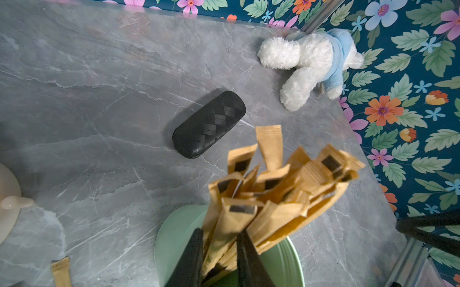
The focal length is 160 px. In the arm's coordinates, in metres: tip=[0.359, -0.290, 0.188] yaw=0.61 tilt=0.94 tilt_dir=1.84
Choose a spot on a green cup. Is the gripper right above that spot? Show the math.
Green cup: at (280, 259)
Where the gripper would land: (222, 235)
Error right in the image ≈ 0.067 m
Error up in the image ≈ -0.023 m
Image right, in the arm's axes = (cos(yaw), sin(yaw)) = (cos(0.61), sin(0.61)) = (0.820, 0.573)
Image up, in the arm's axes = (-sin(yaw), cos(yaw)) = (-0.573, 0.820)
Move = error right × image right + error up × image up = 0.067 × (0.820, 0.573) + (-0.023) × (-0.573, 0.820) = (0.068, 0.020) m
New position = tip + move = (0.359, -0.290) + (0.068, 0.020) = (0.427, -0.270) m
Length of the move = √(0.068² + 0.020²) = 0.071 m
Lined up (within 0.02 m)? 0.071 ≥ 0.02, so no
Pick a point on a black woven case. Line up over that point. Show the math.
Black woven case: at (202, 129)
Where the gripper would land: (222, 235)
Error right in the image ≈ 0.021 m (measured in the arm's xy plane; from this camera angle, the point appears left of the landing spot)
Error up in the image ≈ 0.132 m
Image right, in the arm's axes = (cos(yaw), sin(yaw)) = (cos(0.61), sin(0.61)) = (0.820, 0.573)
Image up, in the arm's axes = (-sin(yaw), cos(yaw)) = (-0.573, 0.820)
Move = error right × image right + error up × image up = 0.021 × (0.820, 0.573) + 0.132 × (-0.573, 0.820) = (-0.058, 0.120) m
New position = tip + move = (0.359, -0.290) + (-0.058, 0.120) = (0.301, -0.170) m
Length of the move = √((-0.058)² + 0.120²) = 0.133 m
Already lined up (within 0.02 m)? 0.133 ≥ 0.02, so no
